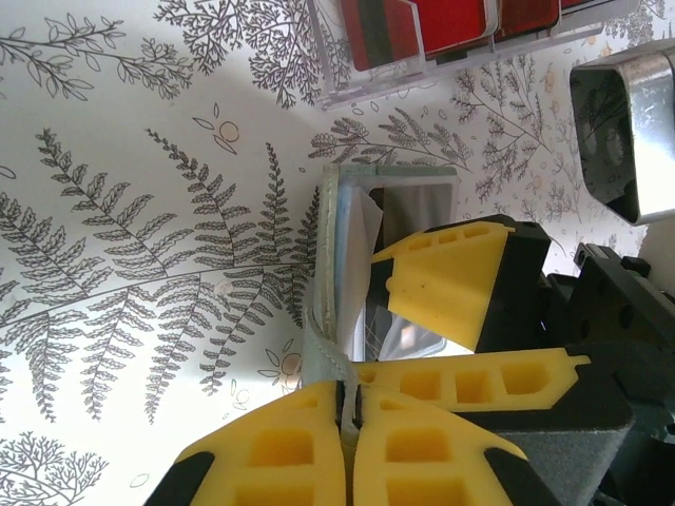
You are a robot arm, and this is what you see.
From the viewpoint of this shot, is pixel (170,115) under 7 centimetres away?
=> Nope.
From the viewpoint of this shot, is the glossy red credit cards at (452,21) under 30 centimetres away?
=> Yep.
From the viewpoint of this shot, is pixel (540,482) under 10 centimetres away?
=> Yep.
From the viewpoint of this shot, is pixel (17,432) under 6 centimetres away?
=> Nope.
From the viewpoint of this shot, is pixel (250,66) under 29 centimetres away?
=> Yep.
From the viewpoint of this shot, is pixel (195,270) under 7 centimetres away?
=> Nope.
